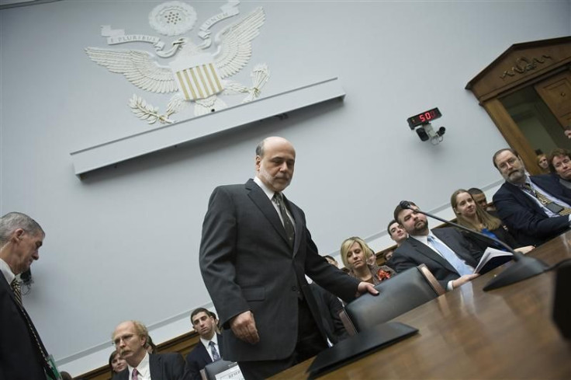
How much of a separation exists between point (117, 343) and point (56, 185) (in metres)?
2.29

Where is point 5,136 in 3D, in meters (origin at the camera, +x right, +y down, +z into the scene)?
(-2.99, -0.57, 3.94)

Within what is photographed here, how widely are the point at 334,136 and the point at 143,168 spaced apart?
7.40 ft

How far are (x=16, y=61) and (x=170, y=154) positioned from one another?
6.69ft

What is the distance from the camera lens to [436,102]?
4762mm

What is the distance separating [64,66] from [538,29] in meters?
6.22

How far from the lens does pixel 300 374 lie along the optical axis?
32.1 inches

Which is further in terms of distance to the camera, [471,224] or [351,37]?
[351,37]

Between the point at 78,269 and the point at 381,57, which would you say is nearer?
the point at 78,269

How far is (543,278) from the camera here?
30.7 inches

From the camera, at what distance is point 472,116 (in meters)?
4.77

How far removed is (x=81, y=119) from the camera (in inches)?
163

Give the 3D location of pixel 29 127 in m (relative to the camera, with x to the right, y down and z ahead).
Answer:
(-2.77, -0.67, 4.00)

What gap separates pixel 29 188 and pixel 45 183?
15 centimetres

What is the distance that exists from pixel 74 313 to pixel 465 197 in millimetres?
3648

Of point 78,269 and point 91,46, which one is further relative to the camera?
point 91,46

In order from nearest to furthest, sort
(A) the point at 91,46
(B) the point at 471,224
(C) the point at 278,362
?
(C) the point at 278,362 → (B) the point at 471,224 → (A) the point at 91,46

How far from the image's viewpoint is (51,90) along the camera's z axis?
4.16 m

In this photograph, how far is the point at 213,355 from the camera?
9.76 feet

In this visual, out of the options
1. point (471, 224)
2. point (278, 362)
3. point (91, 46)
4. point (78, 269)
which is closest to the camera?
point (278, 362)

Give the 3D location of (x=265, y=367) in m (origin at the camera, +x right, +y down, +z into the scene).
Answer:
(-0.06, 0.54, 1.13)

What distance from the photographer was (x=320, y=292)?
2.42 meters

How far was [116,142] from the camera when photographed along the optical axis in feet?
13.2
